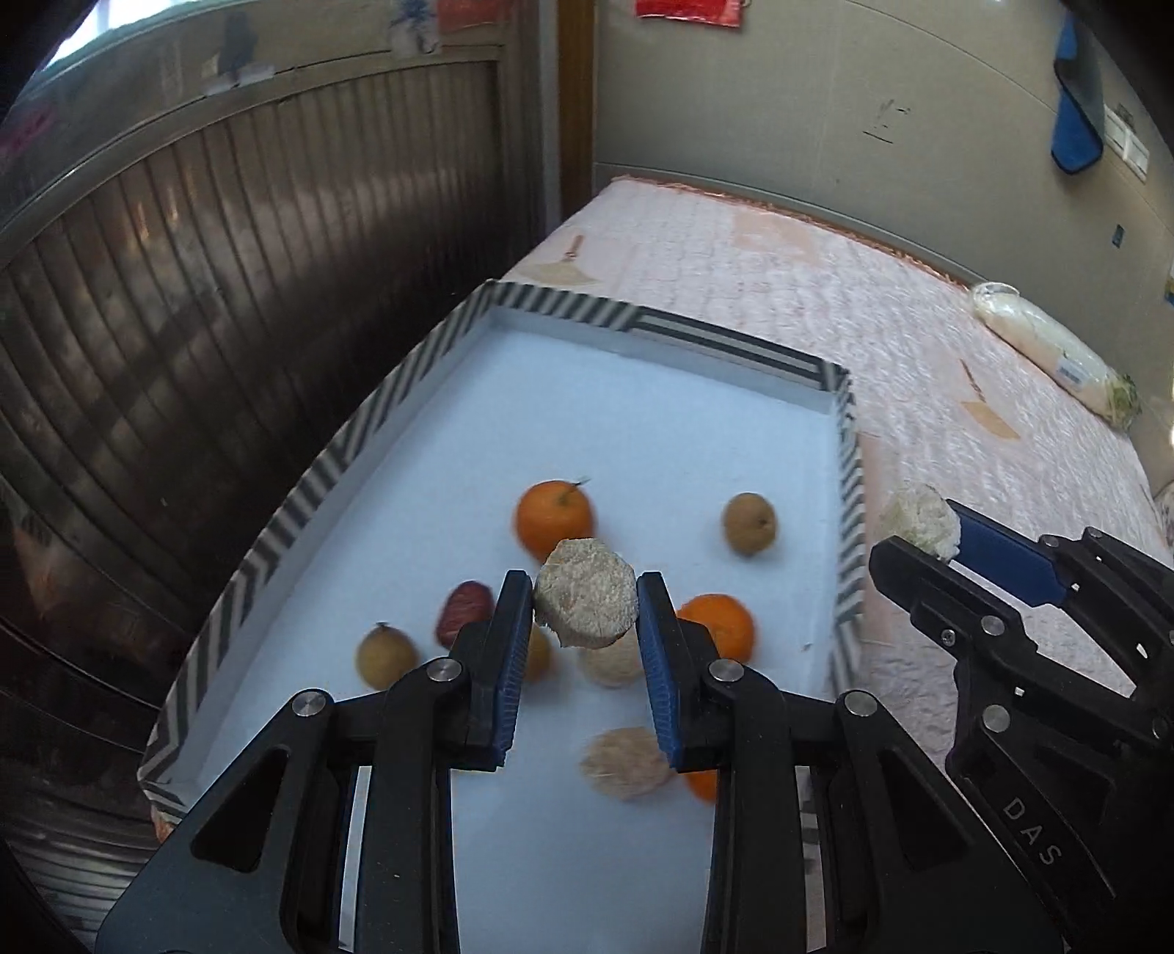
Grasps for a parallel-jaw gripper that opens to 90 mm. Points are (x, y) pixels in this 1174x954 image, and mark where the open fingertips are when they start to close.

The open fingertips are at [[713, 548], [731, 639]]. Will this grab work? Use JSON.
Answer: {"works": false, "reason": "finger_hits_object"}

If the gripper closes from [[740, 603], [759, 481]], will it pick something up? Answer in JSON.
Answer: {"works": true}

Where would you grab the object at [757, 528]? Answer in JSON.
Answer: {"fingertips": [[697, 509], [786, 564]]}

